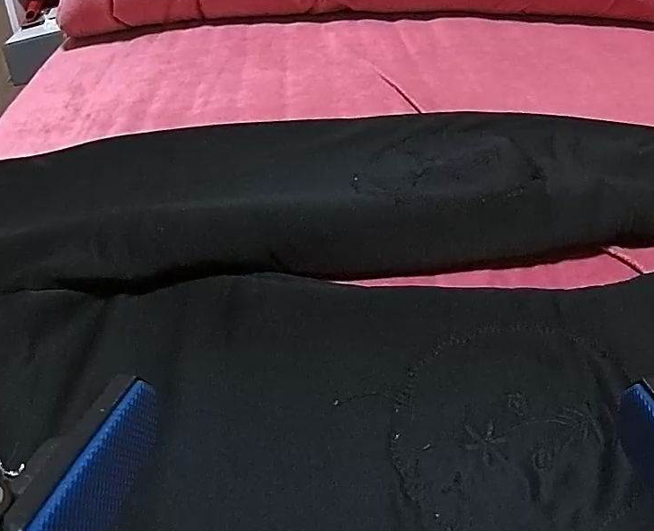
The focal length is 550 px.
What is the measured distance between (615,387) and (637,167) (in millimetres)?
212

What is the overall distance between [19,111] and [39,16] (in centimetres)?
131.8

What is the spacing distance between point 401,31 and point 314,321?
489mm

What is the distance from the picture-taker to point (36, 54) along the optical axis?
1.568 m

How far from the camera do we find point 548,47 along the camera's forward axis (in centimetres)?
62.6

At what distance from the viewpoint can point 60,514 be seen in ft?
0.250

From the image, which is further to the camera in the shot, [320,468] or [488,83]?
[488,83]

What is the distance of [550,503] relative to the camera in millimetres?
247

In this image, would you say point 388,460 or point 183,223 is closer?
point 388,460

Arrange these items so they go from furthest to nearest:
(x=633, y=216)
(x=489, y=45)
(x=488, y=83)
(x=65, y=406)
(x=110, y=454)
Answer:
1. (x=489, y=45)
2. (x=488, y=83)
3. (x=633, y=216)
4. (x=65, y=406)
5. (x=110, y=454)

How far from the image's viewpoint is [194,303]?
0.353m

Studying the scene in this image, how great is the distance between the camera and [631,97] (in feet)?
1.731

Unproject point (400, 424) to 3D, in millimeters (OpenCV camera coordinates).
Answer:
(39, 88, 292)

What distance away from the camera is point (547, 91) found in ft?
1.770

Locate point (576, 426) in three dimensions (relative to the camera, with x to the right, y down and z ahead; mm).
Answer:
(135, 92, 274)

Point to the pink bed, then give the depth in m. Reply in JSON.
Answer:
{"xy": [482, 66], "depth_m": 0.591}

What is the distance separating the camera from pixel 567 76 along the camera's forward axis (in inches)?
22.31

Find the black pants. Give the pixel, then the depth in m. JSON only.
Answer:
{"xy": [303, 398], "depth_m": 0.308}

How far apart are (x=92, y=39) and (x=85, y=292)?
0.602m
